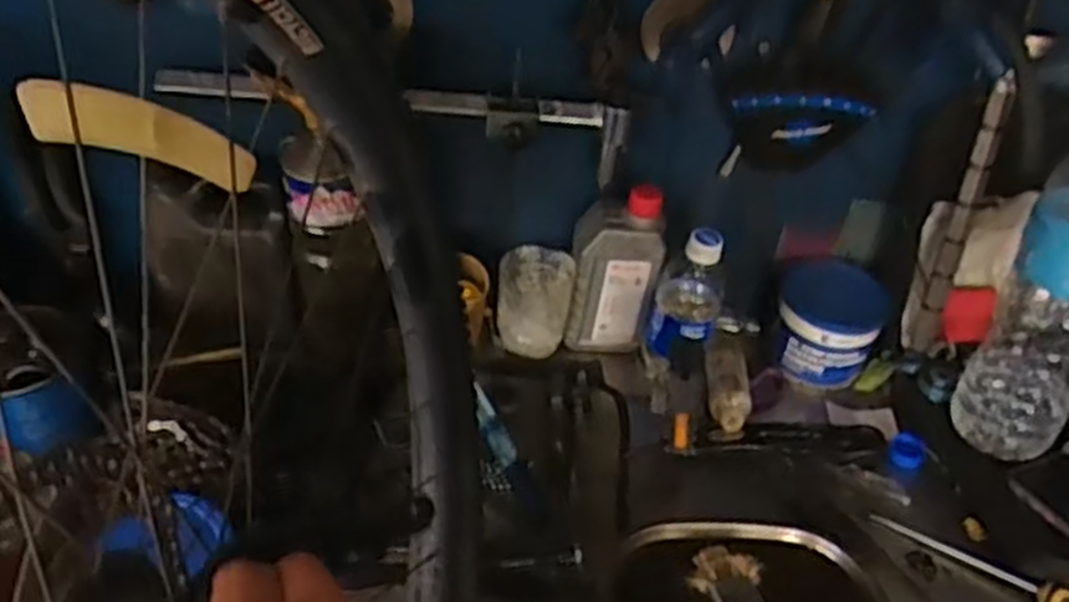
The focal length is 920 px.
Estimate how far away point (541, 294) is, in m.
0.87
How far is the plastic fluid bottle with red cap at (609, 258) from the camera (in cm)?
89.0
